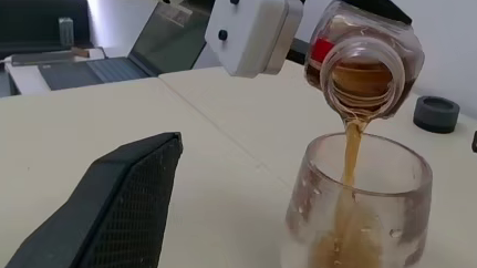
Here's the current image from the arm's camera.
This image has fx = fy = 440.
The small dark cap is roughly 6.0 centimeters across.
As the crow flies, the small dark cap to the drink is 41.2 centimeters.
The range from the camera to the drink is 24.4 centimeters.
